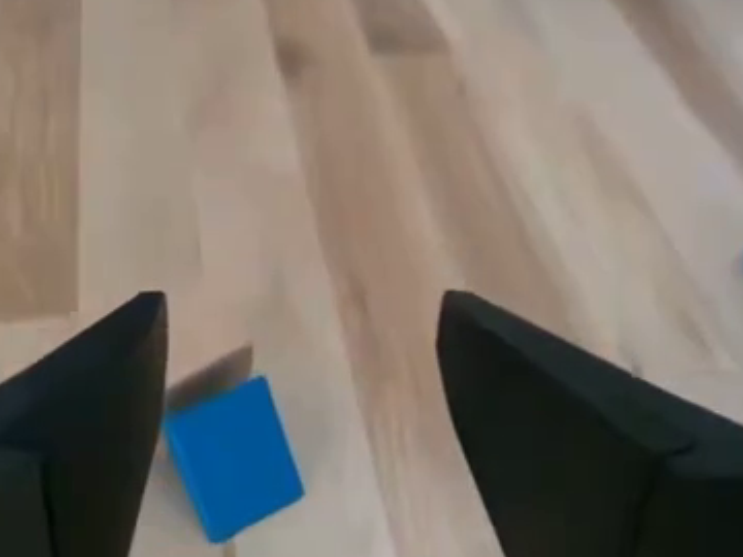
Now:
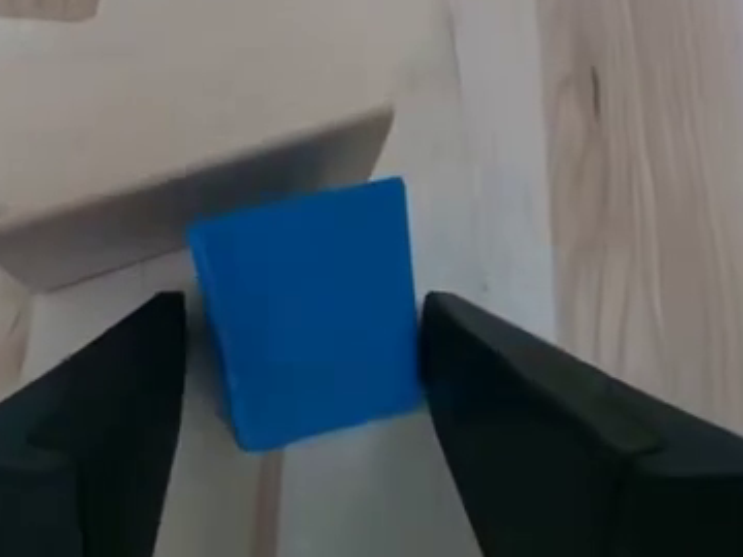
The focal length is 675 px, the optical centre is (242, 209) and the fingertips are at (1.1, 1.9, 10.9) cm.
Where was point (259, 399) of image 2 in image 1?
[215, 511]
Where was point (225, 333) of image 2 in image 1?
[190, 473]
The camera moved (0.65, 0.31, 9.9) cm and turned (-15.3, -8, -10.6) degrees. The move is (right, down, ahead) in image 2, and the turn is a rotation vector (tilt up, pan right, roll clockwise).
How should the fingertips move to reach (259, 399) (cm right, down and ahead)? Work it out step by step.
Same point in image 1: (215, 511)
Lens distortion: small
Without the rotation = (215, 511) rotated by (15.3, 8, 10.6) degrees = (273, 313)
Parallax in y = 313 − 399 = -86 px
Pixels from centre = 313 − 209 = 104 px
Depth = (focal length × move down − pixels from centre × move ahead) / parallax = (675 × 0.31 − 104 × 9.9) / (-86) = (209.25 − 1029.6) / (-86) = -820.35 / (-86) = 9.5 cm
Right of the camera = (x − centre x) × depth / focal length = (259 − 242) × 9.5 / 675 = 0.2 cm
Down from the camera = (y − centre y) × depth / focal length = (399 − 209) × 9.5 / 675 = 2.7 cm
Offset = (right, down, depth) − fingertips = (0.2, 2.7, 9.5) − (1.1, 1.9, 10.9) = (-0.9, 0.8, -1.4) cm
If I closed now, would that point be between the fingertips? yes
